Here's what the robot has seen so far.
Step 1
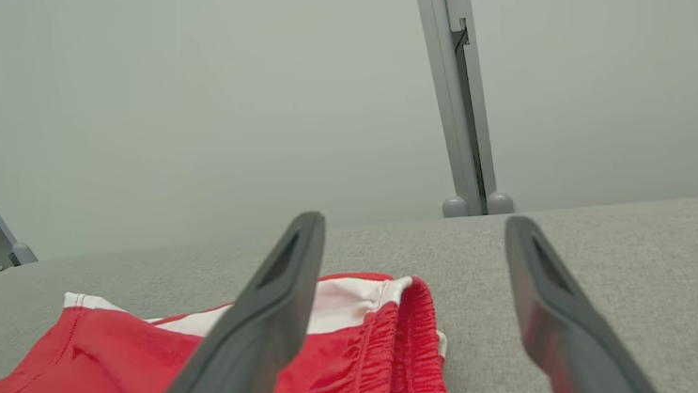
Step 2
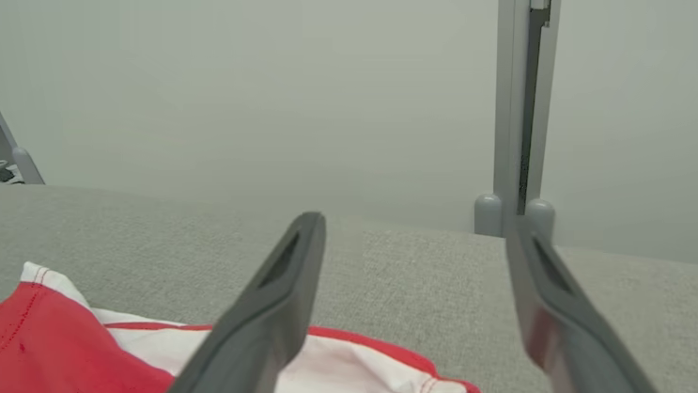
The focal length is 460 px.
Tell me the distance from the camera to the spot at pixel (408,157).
~638 mm.

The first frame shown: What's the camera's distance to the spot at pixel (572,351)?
~68 mm.

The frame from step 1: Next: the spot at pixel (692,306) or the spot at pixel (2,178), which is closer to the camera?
The spot at pixel (692,306).

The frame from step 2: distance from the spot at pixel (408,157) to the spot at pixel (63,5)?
~589 mm.

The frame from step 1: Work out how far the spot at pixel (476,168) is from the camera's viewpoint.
~678 mm.

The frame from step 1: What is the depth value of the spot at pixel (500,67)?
~582 mm.

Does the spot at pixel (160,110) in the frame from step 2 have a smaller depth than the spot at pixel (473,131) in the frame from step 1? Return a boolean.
False

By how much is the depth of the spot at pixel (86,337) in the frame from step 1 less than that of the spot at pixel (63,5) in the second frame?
439 mm.

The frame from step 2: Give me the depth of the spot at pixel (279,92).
~678 mm.

